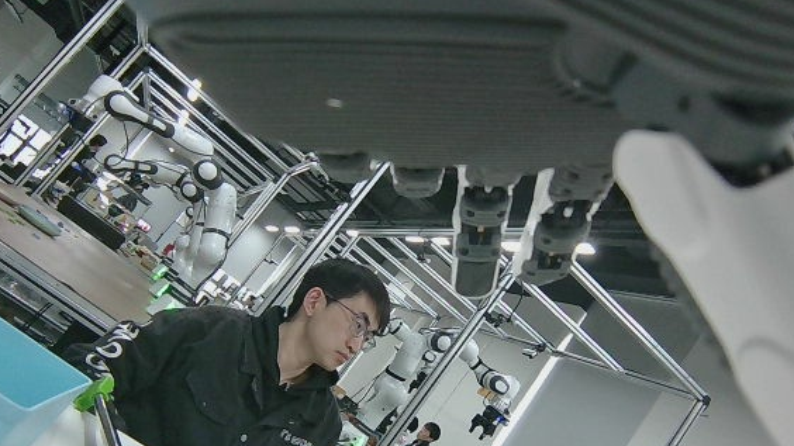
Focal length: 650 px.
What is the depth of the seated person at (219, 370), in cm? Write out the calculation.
True size ≈ 49.5 cm
Endpoints: (109, 334), (339, 410)
Size in pixels = sqrt((339 - 109)^2 + (410 - 334)^2) = 242 px
Distance = focal length * true size / size in pixels = 650 * 49.5 / 242 = 133.0 cm
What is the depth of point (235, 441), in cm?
129.8
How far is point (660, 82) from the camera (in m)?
0.082
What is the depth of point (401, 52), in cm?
8.6
